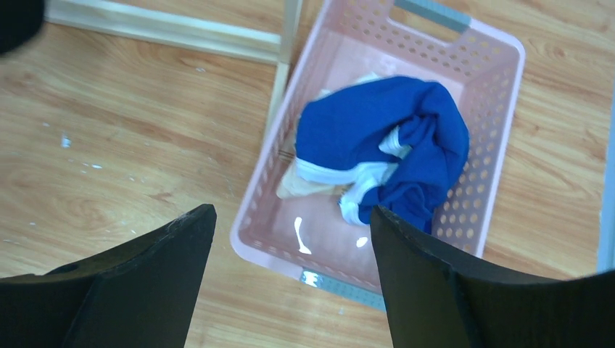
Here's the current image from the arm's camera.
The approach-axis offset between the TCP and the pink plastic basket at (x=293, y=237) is 8.0 cm.
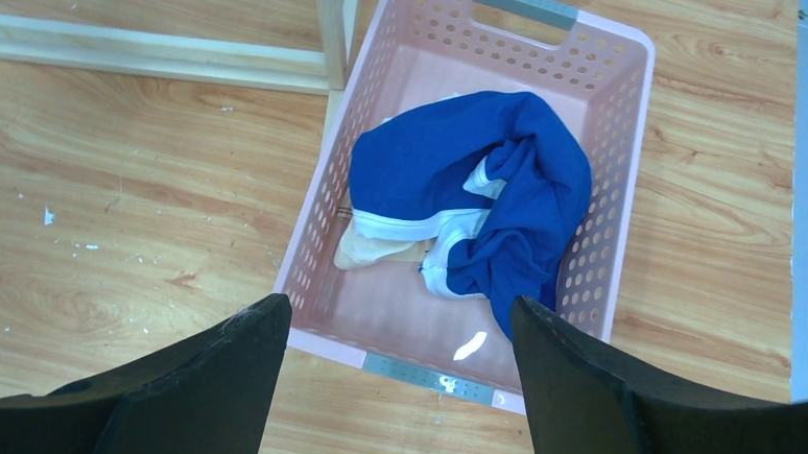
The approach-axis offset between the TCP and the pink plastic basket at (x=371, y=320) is 10.1 cm.
